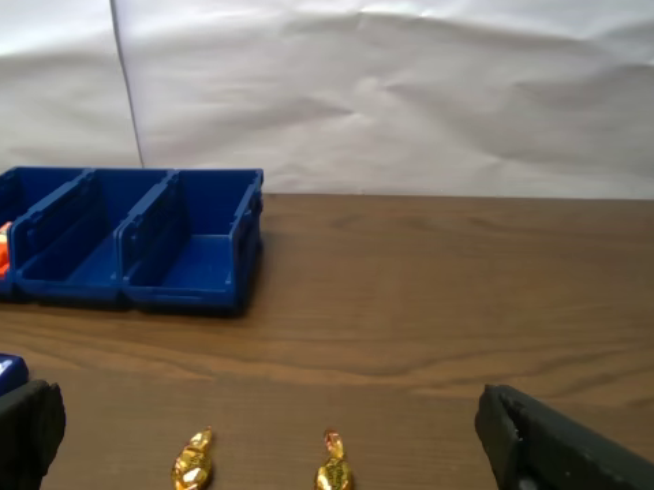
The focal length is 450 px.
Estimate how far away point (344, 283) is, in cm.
43.7
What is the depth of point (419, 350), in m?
0.353
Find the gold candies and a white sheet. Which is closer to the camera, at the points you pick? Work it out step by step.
Gold candies: pixel (197, 464), depth ≈ 26.4 cm
White sheet: pixel (414, 94), depth ≈ 51.7 cm
Depths: 26.4 < 51.7
Closer: gold candies
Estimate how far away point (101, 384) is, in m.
0.332
